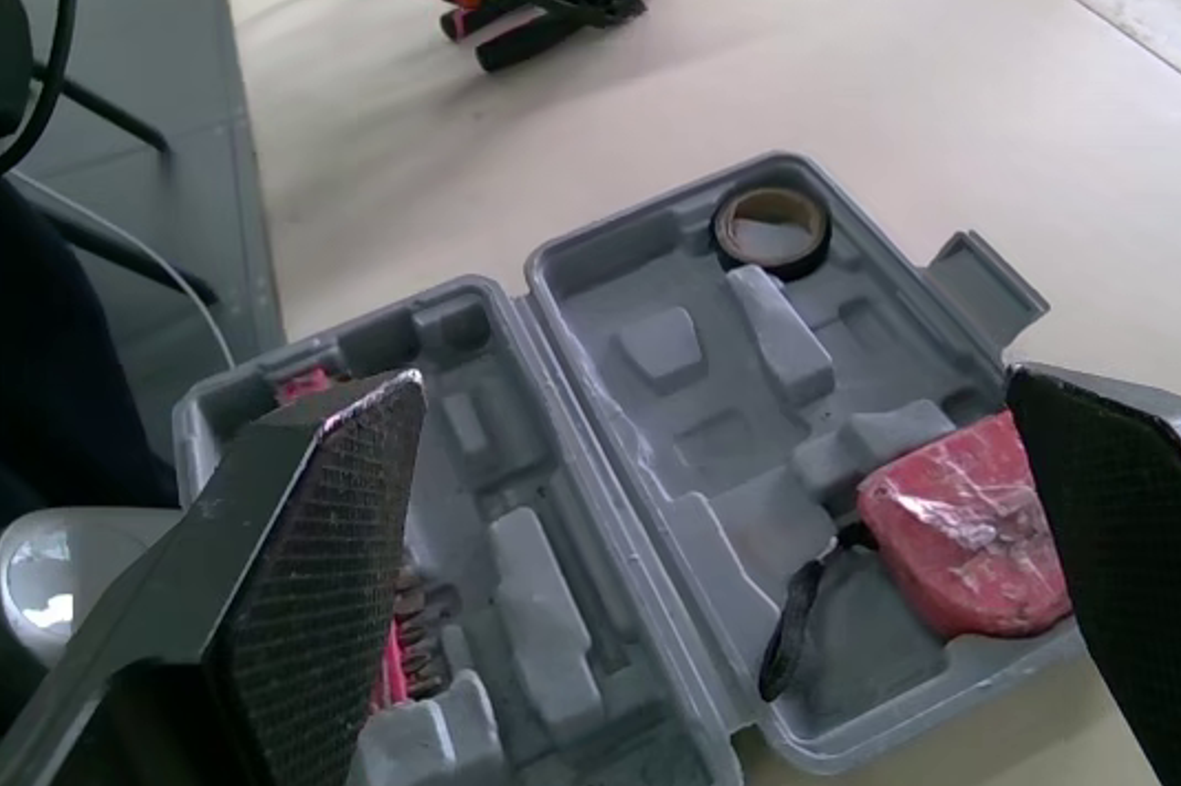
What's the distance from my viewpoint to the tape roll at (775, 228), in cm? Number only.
32.4

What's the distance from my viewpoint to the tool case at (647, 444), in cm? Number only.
27.8

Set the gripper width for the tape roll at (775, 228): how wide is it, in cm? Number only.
4.3

